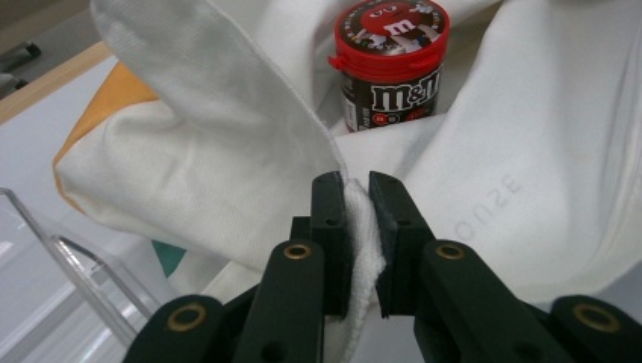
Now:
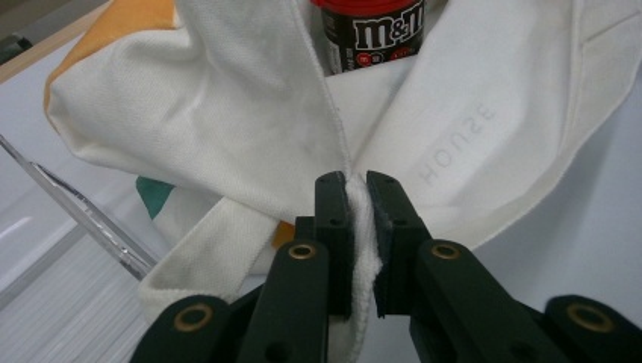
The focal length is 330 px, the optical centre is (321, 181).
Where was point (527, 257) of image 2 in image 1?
hidden
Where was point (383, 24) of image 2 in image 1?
[401, 91]
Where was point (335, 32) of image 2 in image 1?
[352, 92]
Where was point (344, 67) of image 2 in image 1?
[359, 123]
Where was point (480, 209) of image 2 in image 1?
hidden
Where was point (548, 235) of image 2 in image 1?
hidden
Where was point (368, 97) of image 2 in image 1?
[385, 162]
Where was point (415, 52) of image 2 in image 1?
[431, 112]
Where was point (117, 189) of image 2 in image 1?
[130, 239]
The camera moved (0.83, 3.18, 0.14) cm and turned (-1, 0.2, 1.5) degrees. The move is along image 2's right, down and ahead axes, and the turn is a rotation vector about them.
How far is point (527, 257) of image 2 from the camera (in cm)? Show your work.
Same point in image 1: hidden, so can't triangulate
Depth ≈ 14.9 cm
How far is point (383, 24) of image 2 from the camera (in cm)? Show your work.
Same point in image 1: (401, 91)
Lens distortion: small
Corrected for the turn = (401, 91) rotated by (1, -0.2, -1.5) degrees = (398, 83)
Shift in y = 83 − 24 = 59 px
Pixels from centre = 83 − 181 = -98 px
Depth = (focal length × move down − pixels from centre × move ahead) ÷ shift = (330 × 3.18 − (-98) × 0.14) ÷ 59 = (1049.4 − (-13.72)) ÷ 59 = 1063.12 ÷ 59 = 18.0 cm
